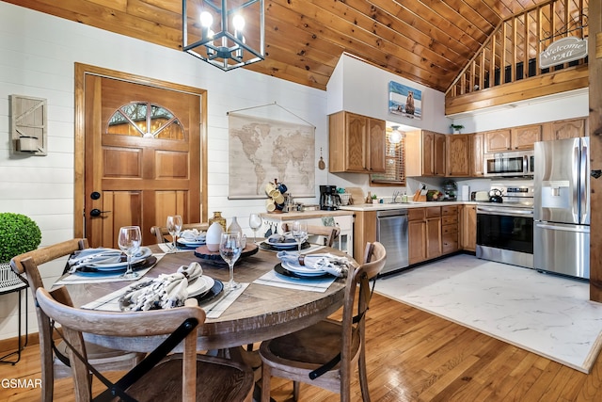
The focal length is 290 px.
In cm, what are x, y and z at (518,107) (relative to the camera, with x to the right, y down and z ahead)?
(371, -159, 497)

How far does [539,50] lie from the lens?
4.62 m

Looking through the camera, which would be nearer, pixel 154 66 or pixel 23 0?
pixel 23 0

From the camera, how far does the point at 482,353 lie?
2.17 m

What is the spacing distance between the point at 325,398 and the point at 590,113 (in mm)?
3750

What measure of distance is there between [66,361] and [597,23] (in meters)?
4.95

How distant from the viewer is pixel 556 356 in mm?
2098

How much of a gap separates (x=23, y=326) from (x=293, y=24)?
3.85 meters

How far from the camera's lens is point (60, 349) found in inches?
50.4

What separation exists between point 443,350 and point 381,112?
3.44 meters

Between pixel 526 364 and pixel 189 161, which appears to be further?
pixel 189 161

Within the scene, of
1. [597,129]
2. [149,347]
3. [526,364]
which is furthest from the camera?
[597,129]

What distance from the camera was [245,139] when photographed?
3.48 m

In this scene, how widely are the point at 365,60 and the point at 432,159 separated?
7.29ft

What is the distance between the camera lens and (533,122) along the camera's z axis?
15.7 feet

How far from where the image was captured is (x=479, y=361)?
81.3 inches

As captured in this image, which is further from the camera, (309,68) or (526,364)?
(309,68)

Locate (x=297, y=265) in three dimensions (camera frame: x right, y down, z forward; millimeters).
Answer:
(-15, 299, 1344)

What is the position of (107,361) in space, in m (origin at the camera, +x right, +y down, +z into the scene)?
(-0.79, 0.66, 1.20)

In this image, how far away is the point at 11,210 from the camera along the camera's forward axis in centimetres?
222

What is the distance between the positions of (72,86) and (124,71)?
0.45 metres

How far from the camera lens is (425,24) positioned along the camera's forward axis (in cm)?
432

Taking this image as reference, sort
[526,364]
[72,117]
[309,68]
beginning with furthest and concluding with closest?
[309,68]
[72,117]
[526,364]
